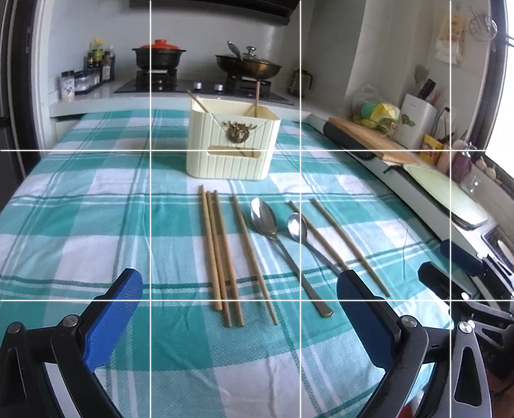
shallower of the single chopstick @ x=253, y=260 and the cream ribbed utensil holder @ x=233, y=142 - The single chopstick.
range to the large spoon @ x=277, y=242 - 0.326 m.
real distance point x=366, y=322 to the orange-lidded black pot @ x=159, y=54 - 1.062 m.
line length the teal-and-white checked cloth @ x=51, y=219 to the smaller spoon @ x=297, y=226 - 0.377 m.
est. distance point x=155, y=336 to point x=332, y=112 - 1.175 m.
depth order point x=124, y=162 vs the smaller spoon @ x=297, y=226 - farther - Point x=124, y=162.
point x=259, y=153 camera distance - 0.419 m.
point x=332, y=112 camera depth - 1.066 m.
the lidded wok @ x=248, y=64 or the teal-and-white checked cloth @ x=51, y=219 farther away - The lidded wok.
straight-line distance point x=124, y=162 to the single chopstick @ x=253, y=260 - 0.331 m.
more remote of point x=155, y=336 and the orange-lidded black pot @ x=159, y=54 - The orange-lidded black pot @ x=159, y=54.
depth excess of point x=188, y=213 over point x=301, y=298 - 0.078 m.
